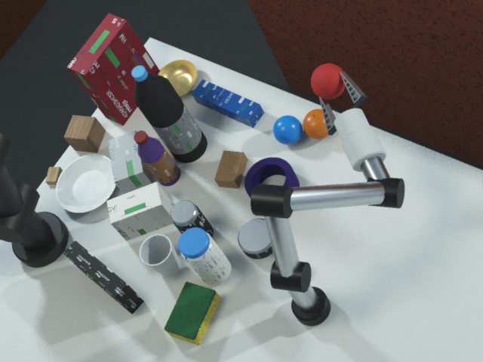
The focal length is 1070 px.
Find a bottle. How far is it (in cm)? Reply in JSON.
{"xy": [168, 115], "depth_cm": 233.3}
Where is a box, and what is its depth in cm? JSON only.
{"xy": [140, 211], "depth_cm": 235.5}
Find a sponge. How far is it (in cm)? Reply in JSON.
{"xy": [192, 313], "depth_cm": 224.7}
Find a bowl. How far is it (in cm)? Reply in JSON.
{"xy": [180, 75], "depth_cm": 262.2}
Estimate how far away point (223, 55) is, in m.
3.547
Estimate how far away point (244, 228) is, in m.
2.314
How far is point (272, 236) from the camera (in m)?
1.981
